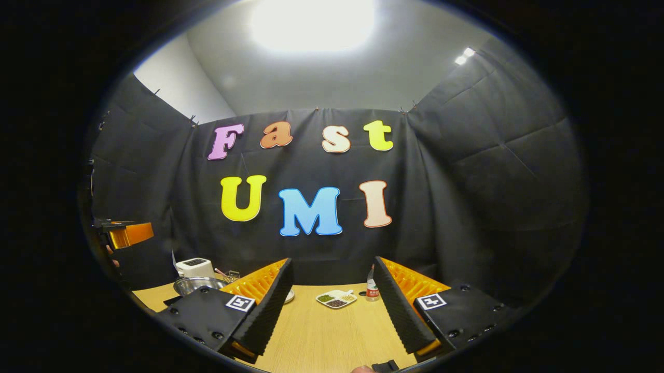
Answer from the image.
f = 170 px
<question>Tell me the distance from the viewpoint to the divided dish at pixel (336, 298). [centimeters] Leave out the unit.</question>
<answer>62.5</answer>
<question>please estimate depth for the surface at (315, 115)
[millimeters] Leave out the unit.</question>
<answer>1207</answer>
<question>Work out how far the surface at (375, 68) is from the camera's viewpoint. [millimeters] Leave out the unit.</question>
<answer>1715</answer>
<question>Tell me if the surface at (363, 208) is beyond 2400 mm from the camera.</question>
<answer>no</answer>
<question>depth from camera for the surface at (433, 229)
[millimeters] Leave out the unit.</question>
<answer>813</answer>
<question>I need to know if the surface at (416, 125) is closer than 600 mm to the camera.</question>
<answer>no</answer>
